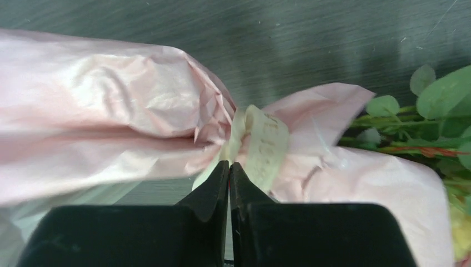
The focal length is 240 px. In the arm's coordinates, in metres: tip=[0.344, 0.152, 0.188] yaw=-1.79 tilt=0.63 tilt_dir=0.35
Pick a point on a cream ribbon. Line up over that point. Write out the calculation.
Cream ribbon: pixel (250, 123)
Going straight down, the gripper lands at: (279, 106)
Offset right in the image ≈ 0.008 m, after correcting for the viewing angle (in raw pixels, the point is left of the landing spot)
Offset up in the image ≈ 0.022 m, after correcting for the viewing angle (in raw pixels, the point is below the landing spot)
Image right, in the arm's axes = (cos(yaw), sin(yaw)) = (cos(-1.79), sin(-1.79)) = (-0.217, -0.976)
Image up, in the arm's axes = (-sin(yaw), cos(yaw)) = (0.976, -0.217)
Move = offset right × image right + offset up × image up = 0.008 × (-0.217, -0.976) + 0.022 × (0.976, -0.217) = (0.020, -0.013) m
Goal = tip + move = (0.344, 0.152) + (0.020, -0.013) = (0.364, 0.139) m
Distance to move = √(0.020² + (-0.013)²) = 0.024 m
Already lined up (within 0.02 m)? 0.024 ≥ 0.02, so no
